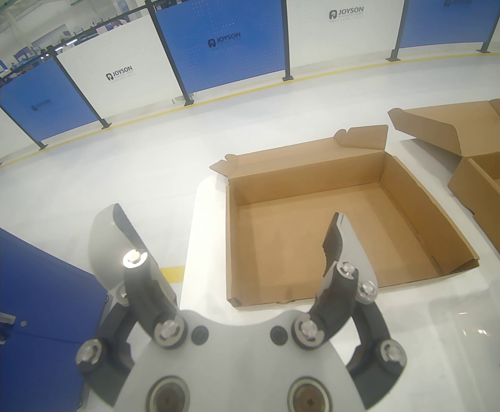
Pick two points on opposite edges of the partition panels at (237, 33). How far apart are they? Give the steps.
True size ~ 148.2 cm
Edges: (169, 51), (282, 22)
Apparent size = sqrt((282 - 169)**2 + (51 - 22)**2) = 117 px
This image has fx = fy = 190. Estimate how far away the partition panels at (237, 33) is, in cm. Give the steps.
Distance = focal length * true size / apparent size = 190 * 148.2 / 117 = 240.7 cm
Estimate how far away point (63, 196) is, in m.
2.003
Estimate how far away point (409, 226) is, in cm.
30.5
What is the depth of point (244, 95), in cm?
266.7
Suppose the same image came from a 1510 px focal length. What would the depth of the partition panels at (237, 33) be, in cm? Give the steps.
Distance = focal length * true size / apparent size = 1510 * 148.2 / 117 = 1912.7 cm
